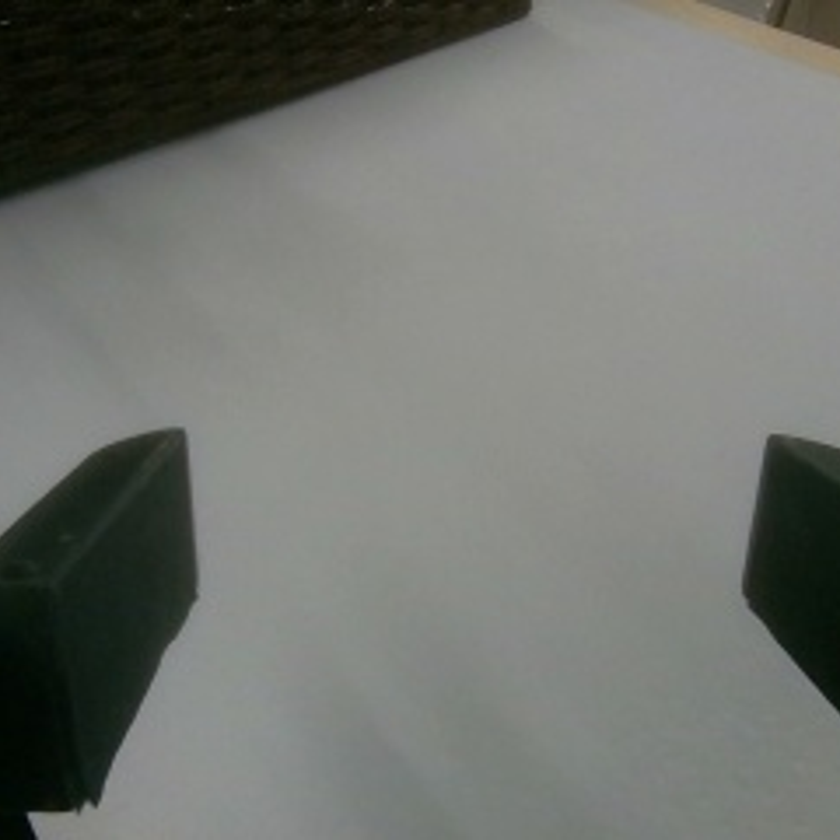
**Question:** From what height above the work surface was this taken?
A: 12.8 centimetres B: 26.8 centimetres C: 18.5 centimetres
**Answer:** C

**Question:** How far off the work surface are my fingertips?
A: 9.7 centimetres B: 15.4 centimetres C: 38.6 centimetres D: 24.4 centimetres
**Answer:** A

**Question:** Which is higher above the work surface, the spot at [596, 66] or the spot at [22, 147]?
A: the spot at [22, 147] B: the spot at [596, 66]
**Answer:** A

